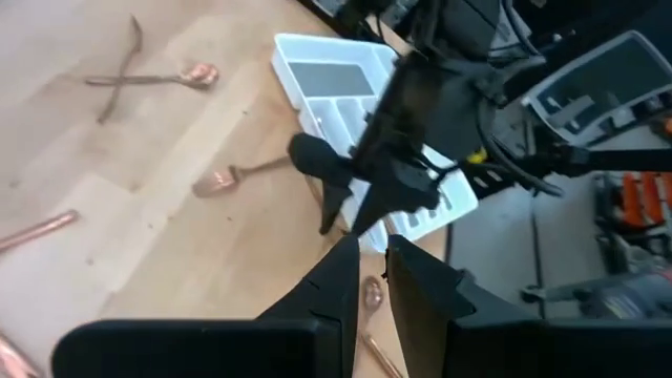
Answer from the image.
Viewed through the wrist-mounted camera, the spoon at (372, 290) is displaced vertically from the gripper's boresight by 24.8cm down.
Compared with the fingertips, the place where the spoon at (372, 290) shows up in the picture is lower.
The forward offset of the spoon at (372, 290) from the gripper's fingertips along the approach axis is 32.1cm.
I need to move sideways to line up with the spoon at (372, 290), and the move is 3.7cm to the right.
